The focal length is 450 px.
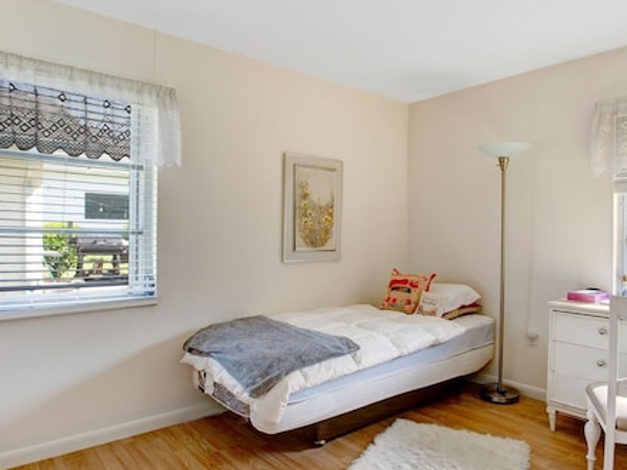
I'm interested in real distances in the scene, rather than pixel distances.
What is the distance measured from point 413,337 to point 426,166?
181 cm

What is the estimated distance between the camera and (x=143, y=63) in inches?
113

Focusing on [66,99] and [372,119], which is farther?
[372,119]

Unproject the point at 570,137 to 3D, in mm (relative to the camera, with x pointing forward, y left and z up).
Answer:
(3003, -1824, 690)

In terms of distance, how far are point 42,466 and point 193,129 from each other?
6.68 feet

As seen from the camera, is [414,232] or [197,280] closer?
[197,280]

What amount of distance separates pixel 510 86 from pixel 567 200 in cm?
101

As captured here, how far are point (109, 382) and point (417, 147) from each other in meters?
3.04

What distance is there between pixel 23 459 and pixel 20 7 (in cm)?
232

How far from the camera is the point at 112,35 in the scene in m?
2.77

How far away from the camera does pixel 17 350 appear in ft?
8.29

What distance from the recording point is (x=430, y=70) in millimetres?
3338

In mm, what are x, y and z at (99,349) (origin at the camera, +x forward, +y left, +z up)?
(2738, 1194, -647)

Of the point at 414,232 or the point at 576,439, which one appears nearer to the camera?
the point at 576,439

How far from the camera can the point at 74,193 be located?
272 cm

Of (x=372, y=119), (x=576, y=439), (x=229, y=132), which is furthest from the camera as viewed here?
(x=372, y=119)

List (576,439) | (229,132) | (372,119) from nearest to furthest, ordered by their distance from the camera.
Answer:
(576,439) < (229,132) < (372,119)

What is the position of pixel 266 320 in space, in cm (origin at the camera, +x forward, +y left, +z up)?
(311, 30, -58)

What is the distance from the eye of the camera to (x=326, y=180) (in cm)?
367

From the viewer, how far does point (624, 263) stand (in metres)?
2.78

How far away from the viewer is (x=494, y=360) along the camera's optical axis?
11.4 feet

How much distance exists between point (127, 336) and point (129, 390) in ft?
1.05

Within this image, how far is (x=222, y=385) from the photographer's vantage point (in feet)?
8.39
